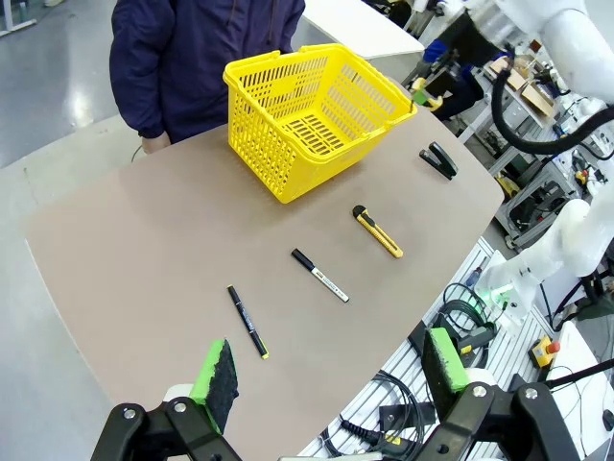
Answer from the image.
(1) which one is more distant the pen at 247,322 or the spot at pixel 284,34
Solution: I'd go with the spot at pixel 284,34.
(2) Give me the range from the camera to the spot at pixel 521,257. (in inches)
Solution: Depth: 34.3 in.
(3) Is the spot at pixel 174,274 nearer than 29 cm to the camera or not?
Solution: Nope
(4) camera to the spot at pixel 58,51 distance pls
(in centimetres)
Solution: It's about 171.5 cm away.
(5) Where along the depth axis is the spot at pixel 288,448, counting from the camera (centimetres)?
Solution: 48.3 cm, roughly.
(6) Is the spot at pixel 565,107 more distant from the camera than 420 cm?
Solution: Nope
